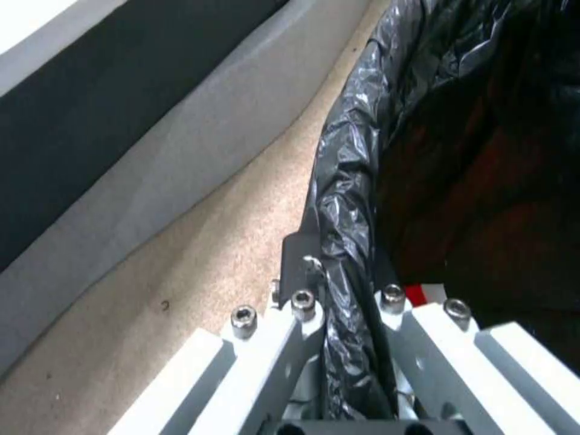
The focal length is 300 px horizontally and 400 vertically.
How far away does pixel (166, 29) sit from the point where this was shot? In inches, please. 15.1in
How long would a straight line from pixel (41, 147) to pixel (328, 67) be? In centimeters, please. 56.8cm
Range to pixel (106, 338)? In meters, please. 0.441m
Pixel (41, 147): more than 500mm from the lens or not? no
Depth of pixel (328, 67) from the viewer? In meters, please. 0.696m
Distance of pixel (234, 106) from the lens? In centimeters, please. 51.4cm
